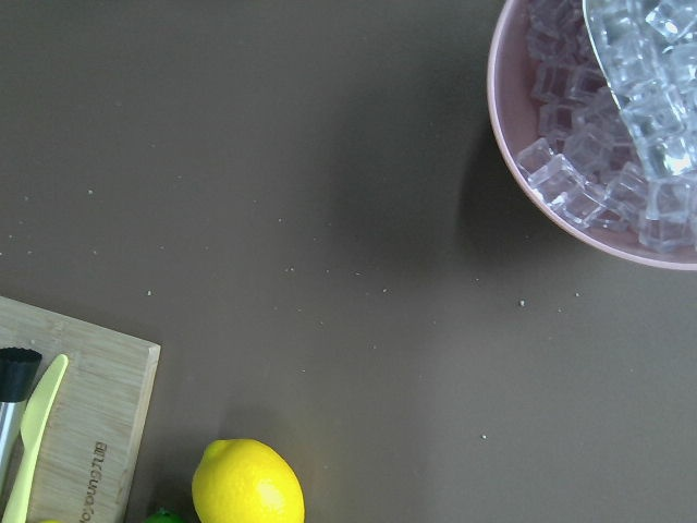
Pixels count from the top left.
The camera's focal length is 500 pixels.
Question: Give the depth of the spot at pixel (354,393) relative to the camera. (Unit: cm) Leave out the unit.
Answer: 37.7

Question: Give the depth of the spot at pixel (314,157) relative to the camera. (Unit: cm) Leave out the unit.
Answer: 38.6

Question: Give the depth of the spot at pixel (10,35) relative to the camera. (Unit: cm) Leave out the unit.
Answer: 43.9

Question: Give the depth of the spot at pixel (550,151) relative to the camera. (Unit: cm) Leave out the unit.
Answer: 30.9

Question: Give the depth of the spot at pixel (406,210) relative to the camera. (Unit: cm) Leave out the unit.
Answer: 37.2

Question: Give the depth of the spot at pixel (365,185) relative to the camera. (Unit: cm) Leave out the unit.
Answer: 37.8

